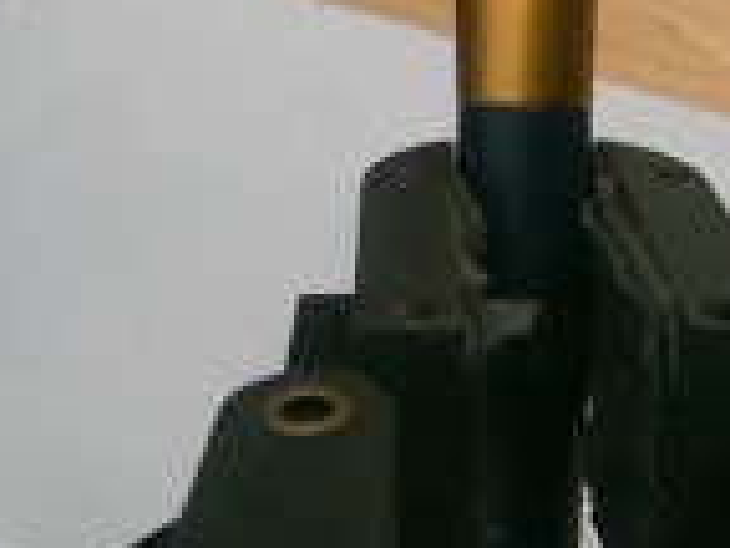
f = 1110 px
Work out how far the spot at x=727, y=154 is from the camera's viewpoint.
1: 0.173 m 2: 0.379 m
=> 2: 0.379 m
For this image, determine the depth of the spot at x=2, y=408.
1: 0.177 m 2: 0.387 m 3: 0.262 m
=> 2: 0.387 m
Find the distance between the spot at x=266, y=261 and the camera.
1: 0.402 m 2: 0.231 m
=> 1: 0.402 m
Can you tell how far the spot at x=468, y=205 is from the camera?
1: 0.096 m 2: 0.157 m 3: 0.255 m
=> 1: 0.096 m
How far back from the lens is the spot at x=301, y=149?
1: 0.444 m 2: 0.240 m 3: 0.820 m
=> 1: 0.444 m
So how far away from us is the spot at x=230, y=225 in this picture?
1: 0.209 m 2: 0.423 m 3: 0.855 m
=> 2: 0.423 m
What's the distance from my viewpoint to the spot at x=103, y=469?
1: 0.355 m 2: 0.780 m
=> 1: 0.355 m
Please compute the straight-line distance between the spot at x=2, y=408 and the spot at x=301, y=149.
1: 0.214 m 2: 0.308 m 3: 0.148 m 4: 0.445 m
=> 3: 0.148 m
